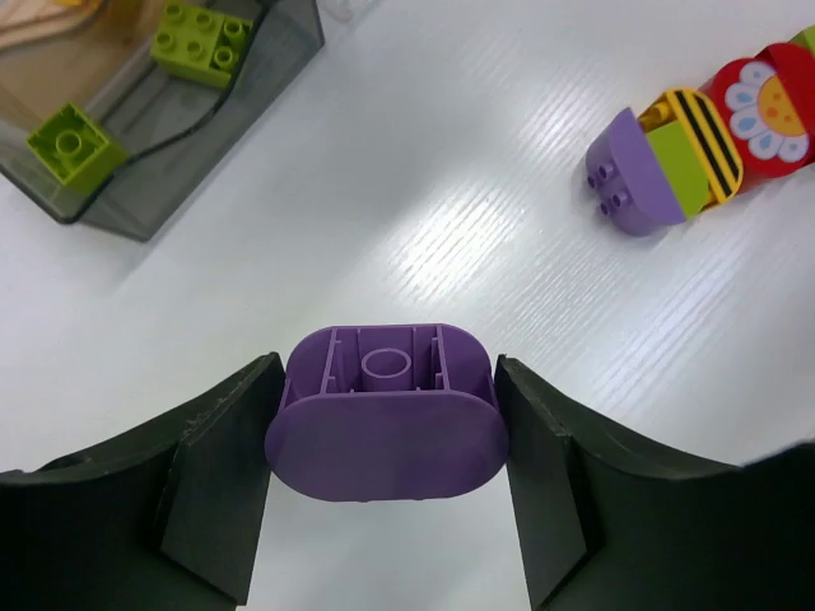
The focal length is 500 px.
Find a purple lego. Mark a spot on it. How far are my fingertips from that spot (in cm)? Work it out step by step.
Where the fingertips would meet: at (389, 368), depth ≈ 14.9 cm
Purple lego: at (389, 416), depth ≈ 11.7 cm
Forward = object depth - fingertip depth = 11.7 - 14.9 = -3.2 cm
Right of the fingertips ≈ 0.1 cm
Down from the fingertips ≈ 0.7 cm
Straight-line distance = √(forward² + right² + down²) = √((-3.2)² + 0.1² + 0.7²) = 3.3 cm
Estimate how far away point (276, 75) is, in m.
0.260
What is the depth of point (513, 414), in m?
0.123
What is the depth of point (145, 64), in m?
0.278
